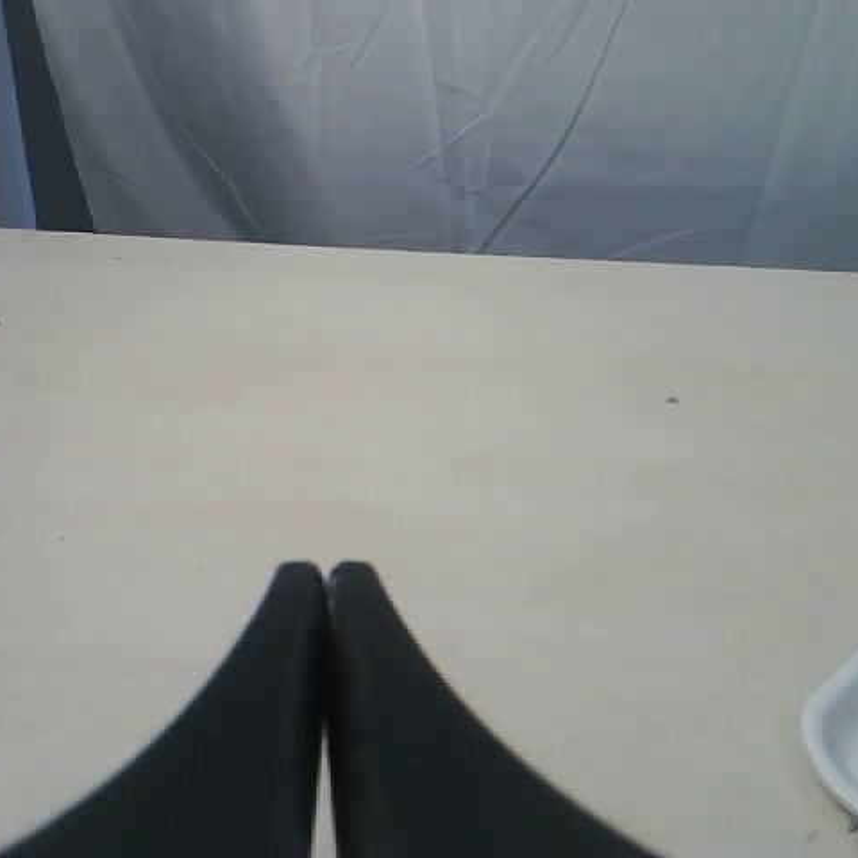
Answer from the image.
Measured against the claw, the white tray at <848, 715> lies right.
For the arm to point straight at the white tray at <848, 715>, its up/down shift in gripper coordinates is 5.9 in down.
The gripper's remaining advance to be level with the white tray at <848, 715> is 6.2 in.
